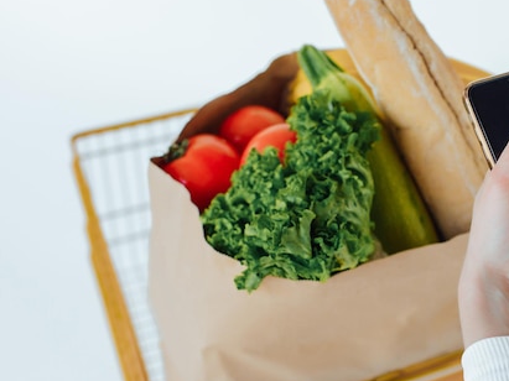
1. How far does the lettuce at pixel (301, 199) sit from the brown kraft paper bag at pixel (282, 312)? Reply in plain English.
10.5 cm or so.
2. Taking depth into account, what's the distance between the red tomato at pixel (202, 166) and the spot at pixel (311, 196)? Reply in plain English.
It's about 16.2 cm.
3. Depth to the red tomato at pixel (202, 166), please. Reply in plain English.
I'd estimate 131.2 cm.
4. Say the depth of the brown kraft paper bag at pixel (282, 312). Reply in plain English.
118.9 cm, roughly.
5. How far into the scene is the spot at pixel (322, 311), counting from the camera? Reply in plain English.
119.3 cm or so.
